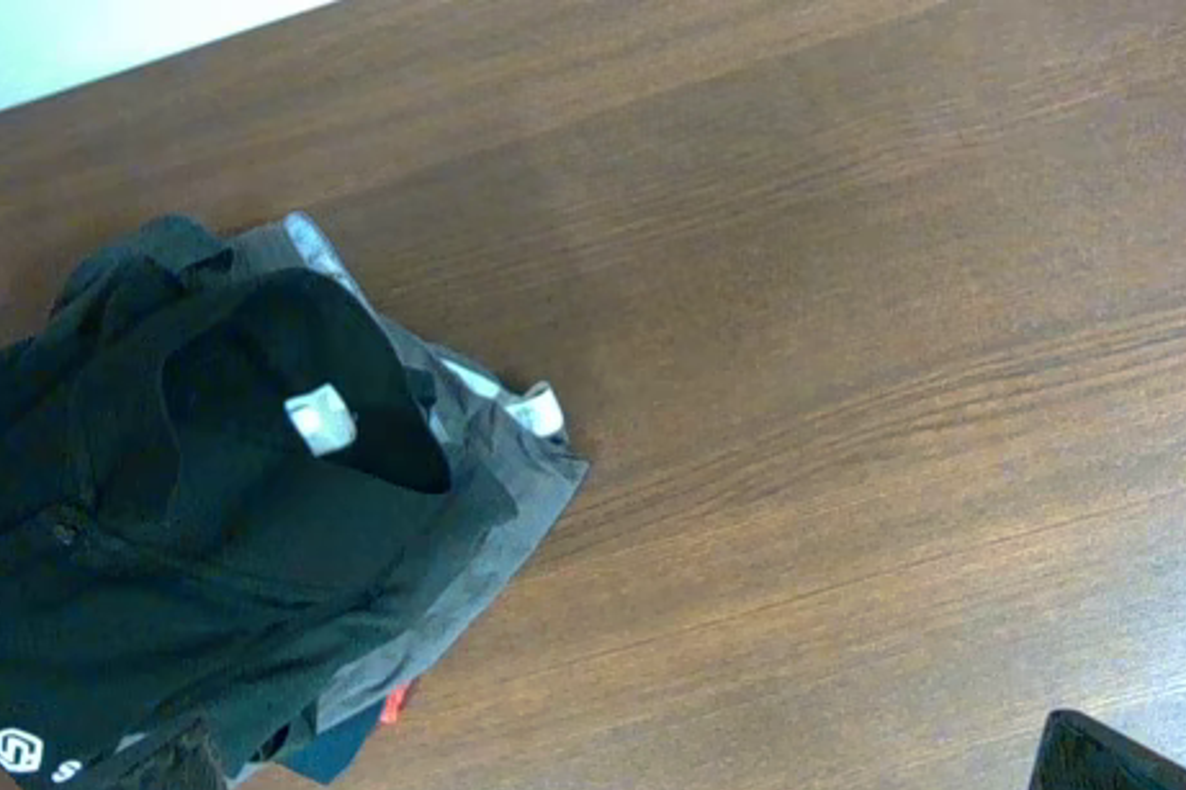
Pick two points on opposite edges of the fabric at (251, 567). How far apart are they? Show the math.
Physical size ≈ 24.1 cm
Opposite edges: (36, 334), (376, 703)
Apparent size = √((376 - 36)² + (703 - 334)²) = 502 px
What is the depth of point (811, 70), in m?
0.539
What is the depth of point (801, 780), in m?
0.463
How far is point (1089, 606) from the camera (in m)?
0.466
